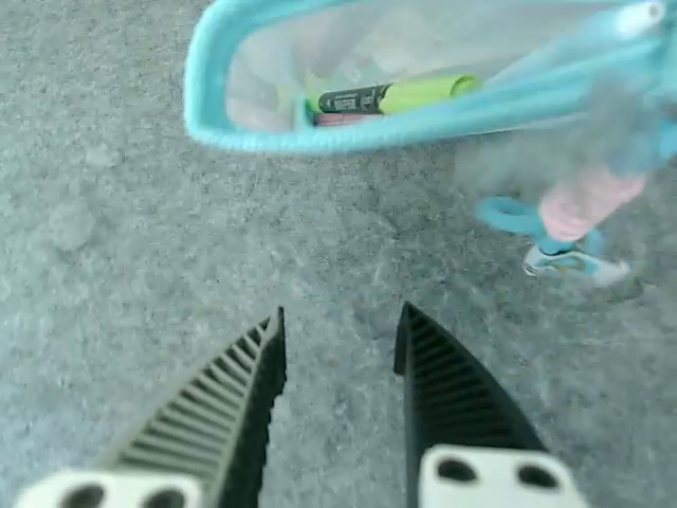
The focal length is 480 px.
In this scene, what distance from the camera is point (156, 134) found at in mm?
305

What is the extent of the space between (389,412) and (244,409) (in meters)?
0.17

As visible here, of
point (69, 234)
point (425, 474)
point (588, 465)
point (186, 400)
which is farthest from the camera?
point (69, 234)

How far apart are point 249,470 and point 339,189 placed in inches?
7.90

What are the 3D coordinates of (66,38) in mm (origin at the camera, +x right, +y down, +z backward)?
(-190, -153, -335)

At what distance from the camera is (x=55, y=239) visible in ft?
0.97

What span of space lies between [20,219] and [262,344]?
0.26 metres

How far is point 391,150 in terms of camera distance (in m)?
0.28

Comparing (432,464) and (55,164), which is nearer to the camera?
(432,464)

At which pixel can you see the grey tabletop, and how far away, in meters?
[95, 212], 0.298 meters

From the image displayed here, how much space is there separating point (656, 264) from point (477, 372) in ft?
0.61

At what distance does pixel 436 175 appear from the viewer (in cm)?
27.0

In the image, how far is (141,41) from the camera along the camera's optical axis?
0.32 m

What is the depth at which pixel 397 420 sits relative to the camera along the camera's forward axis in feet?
0.80

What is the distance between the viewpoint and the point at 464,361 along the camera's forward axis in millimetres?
112

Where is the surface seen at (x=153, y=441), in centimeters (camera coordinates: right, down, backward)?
(-3.3, 3.3, -8.5)

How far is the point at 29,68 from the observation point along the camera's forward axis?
0.33m

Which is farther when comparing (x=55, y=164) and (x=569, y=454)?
(x=55, y=164)
